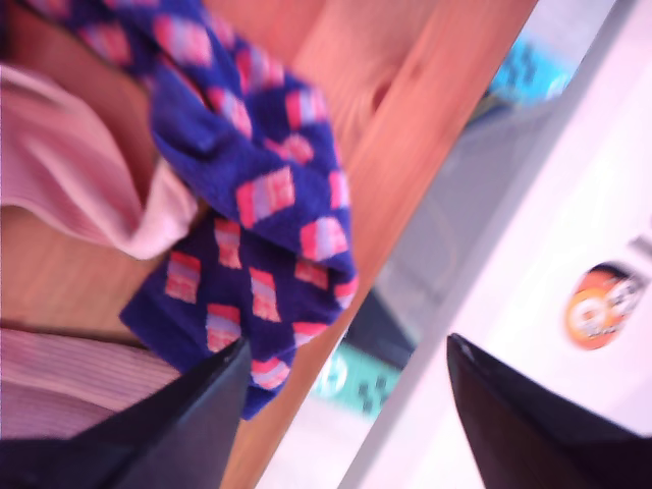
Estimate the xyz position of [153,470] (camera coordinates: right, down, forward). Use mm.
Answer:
(-31, 38, 81)

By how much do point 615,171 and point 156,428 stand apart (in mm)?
210

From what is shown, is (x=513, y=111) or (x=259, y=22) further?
(x=513, y=111)

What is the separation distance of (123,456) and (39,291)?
0.152 meters

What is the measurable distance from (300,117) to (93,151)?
0.256 ft

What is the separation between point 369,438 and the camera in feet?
0.764

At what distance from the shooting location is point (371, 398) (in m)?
0.229

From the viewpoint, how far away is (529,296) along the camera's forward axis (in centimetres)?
21.4

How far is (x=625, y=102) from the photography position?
0.203m

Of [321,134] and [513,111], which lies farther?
[513,111]

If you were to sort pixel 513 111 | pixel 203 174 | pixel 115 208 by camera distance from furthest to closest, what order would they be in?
pixel 513 111 → pixel 115 208 → pixel 203 174

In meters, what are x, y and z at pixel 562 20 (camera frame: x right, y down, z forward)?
(0.102, -0.101, 0.205)

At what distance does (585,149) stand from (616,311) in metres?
0.078

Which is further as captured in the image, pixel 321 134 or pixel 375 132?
pixel 375 132

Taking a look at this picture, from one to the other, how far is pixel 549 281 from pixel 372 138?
0.343 feet

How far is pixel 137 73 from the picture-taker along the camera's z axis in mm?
174

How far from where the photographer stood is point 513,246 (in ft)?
0.710

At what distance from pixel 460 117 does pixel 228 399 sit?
0.157m

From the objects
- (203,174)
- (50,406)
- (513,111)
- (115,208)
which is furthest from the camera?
(513,111)

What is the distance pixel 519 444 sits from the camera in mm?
91

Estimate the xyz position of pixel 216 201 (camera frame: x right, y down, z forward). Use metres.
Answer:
(-0.038, -0.016, 0.150)

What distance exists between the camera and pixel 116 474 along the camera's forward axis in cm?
7.1

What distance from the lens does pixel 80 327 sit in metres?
0.199
